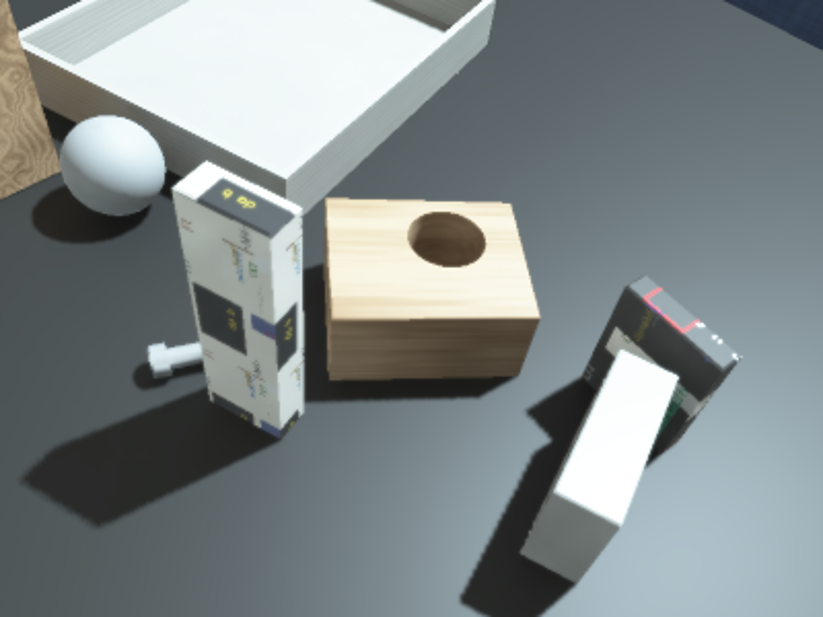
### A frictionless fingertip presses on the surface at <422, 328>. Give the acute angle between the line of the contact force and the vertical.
88°.

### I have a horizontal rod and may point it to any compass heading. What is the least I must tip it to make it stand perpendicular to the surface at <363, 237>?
90°.

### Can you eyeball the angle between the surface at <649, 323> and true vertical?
1°.

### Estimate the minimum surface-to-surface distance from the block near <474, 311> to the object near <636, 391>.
31mm.

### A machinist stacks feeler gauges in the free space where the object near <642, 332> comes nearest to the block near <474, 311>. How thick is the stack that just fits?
26mm.

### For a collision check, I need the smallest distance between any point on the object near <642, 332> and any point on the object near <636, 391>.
6mm.

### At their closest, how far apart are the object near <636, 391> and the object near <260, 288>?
93mm.

